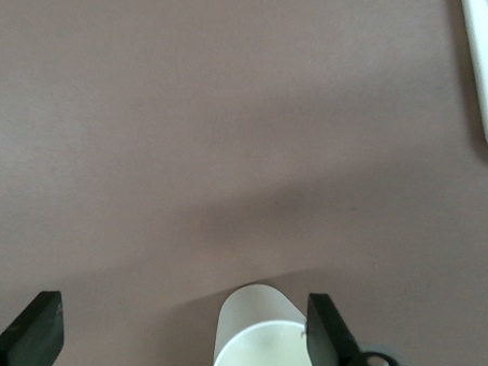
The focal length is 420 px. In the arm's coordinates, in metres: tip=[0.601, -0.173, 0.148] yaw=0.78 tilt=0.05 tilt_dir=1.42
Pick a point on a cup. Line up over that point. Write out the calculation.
Cup: pixel (273, 357)
Where the gripper would land: (189, 229)
Offset right in the picture ~ 0.063 m
Offset up in the picture ~ -0.100 m
Picture right, in the arm's axes = (cos(yaw), sin(yaw)) = (cos(0.78), sin(0.78)) = (0.711, 0.703)
Picture up, in the arm's axes = (-sin(yaw), cos(yaw)) = (-0.703, 0.711)
Move = offset right * picture right + offset up * picture up = 0.063 * (0.711, 0.703) + (-0.100) * (-0.703, 0.711) = (0.115, -0.027) m
New position = tip + move = (0.601, -0.173) + (0.115, -0.027) = (0.716, -0.200) m
Length of the move = sqrt(0.115**2 + (-0.027)**2) = 0.118 m
Already lined up (within 0.02 m)? 0.118 >= 0.02, so no
